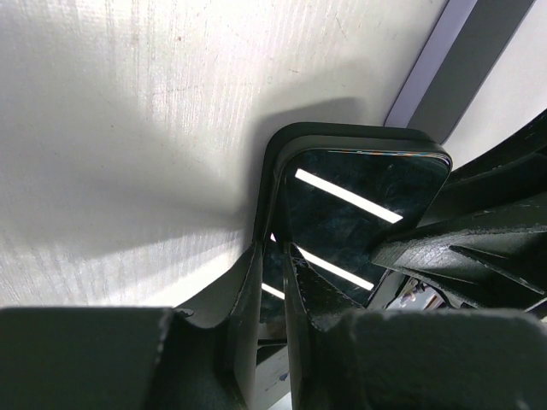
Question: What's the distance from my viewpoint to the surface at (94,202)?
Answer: 9.4 cm

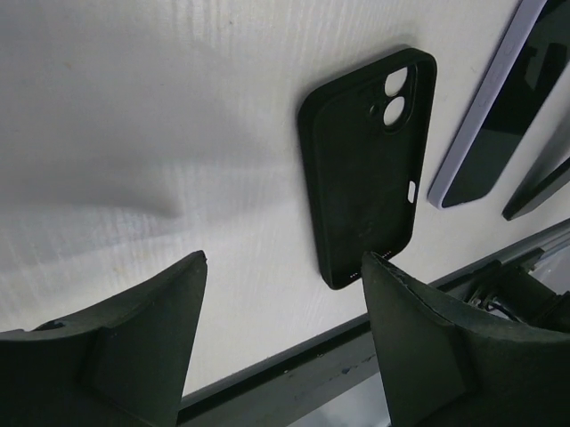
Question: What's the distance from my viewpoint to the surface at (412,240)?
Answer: 29.2 cm

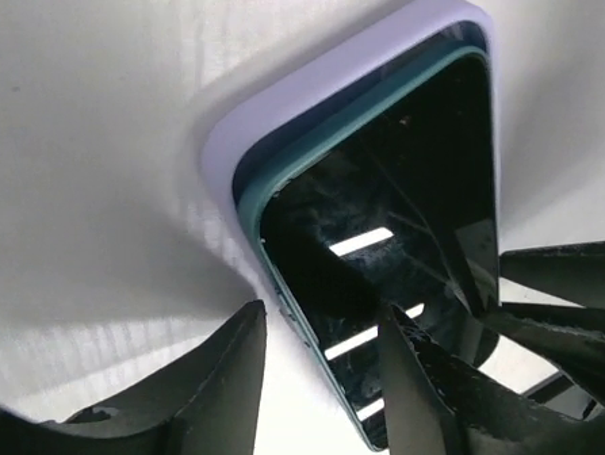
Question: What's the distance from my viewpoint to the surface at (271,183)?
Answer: 10.6 cm

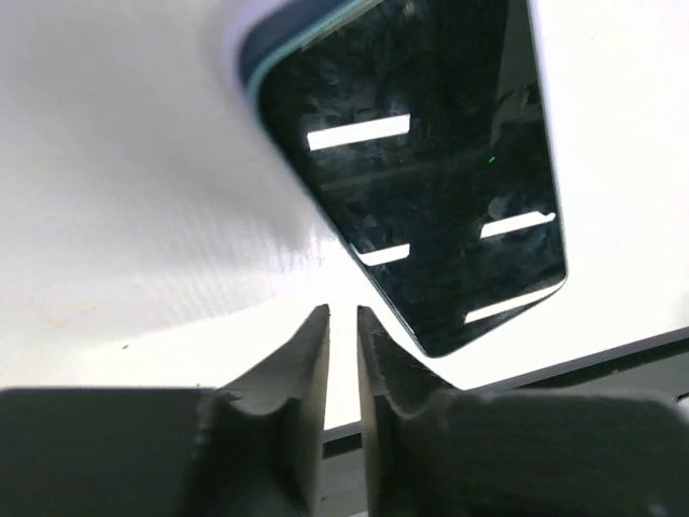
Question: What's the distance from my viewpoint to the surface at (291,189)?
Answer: 13.5 cm

